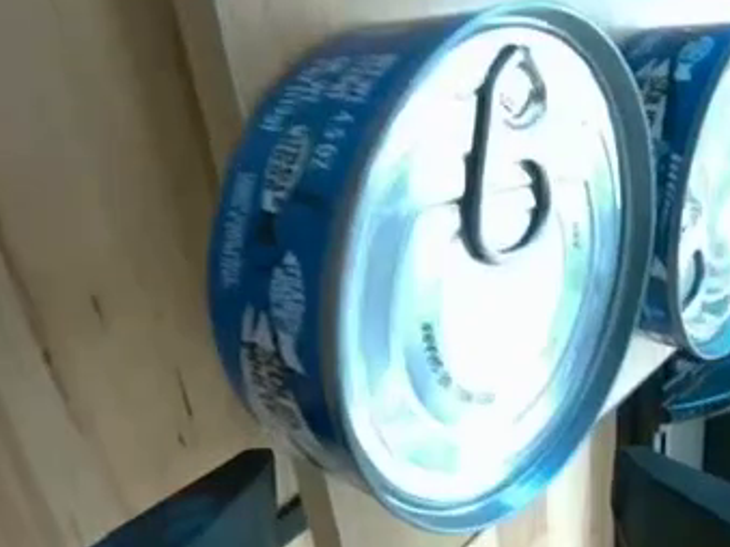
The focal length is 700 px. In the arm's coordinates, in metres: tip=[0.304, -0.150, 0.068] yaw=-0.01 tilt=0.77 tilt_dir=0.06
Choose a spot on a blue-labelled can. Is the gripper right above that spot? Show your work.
Blue-labelled can: at (722, 76)
Going straight down, the gripper lands at: (193, 359)
Gap right in the image: about 0.094 m
Gap up in the image: about 0.063 m
Image right, in the arm's axes = (cos(yaw), sin(yaw)) = (cos(-0.01), sin(-0.01)) = (1.000, -0.010)
Image up, in the arm's axes = (-sin(yaw), cos(yaw)) = (0.010, 1.000)
Move = gap right * image right + gap up * image up = 0.094 * (1.000, -0.010) + 0.063 * (0.010, 1.000) = (0.095, 0.062) m
New position = tip + move = (0.304, -0.150) + (0.095, 0.062) = (0.399, -0.088) m
Distance to move = sqrt(0.095^2 + 0.062^2) = 0.113 m
Lined up (within 0.02 m)? 0.113 >= 0.02, so no
